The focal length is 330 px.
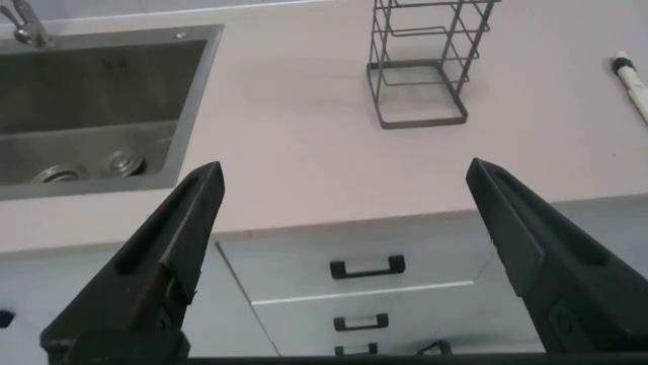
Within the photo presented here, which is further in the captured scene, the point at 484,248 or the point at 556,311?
the point at 484,248

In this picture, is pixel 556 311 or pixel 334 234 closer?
pixel 556 311

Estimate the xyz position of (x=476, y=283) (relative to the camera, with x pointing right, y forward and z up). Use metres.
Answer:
(0.272, 0.576, -0.170)

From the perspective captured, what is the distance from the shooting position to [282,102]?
495mm

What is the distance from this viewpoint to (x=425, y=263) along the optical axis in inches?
18.95

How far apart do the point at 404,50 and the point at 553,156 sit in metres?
0.310

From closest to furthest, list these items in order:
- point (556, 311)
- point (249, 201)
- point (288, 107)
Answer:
point (556, 311) < point (249, 201) < point (288, 107)

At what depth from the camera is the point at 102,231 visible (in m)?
0.359

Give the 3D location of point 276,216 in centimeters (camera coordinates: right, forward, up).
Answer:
(-4.9, 36.2, -3.3)

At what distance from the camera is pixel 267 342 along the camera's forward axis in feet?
2.387

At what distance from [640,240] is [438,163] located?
1.313 feet

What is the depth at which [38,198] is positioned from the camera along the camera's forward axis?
0.392 metres

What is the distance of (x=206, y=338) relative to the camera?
66.3 cm

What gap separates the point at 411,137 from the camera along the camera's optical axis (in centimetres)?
43.7

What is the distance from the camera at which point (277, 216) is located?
36.2cm

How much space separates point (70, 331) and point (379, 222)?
1.037 feet

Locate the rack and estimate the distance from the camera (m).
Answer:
[423,59], 0.544 m

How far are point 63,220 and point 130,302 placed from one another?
15.50 inches
